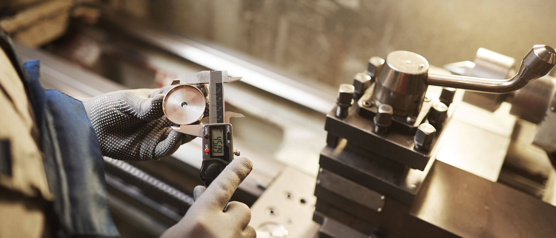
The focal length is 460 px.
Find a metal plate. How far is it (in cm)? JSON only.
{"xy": [350, 190], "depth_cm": 59.8}
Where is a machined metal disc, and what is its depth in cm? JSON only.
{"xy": [184, 104], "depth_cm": 50.3}
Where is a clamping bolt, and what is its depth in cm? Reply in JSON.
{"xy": [344, 100], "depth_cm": 55.3}
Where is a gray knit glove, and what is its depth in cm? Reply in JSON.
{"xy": [134, 124], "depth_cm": 55.5}
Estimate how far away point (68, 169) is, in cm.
41.5
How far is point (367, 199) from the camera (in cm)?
59.0
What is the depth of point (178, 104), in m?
0.501
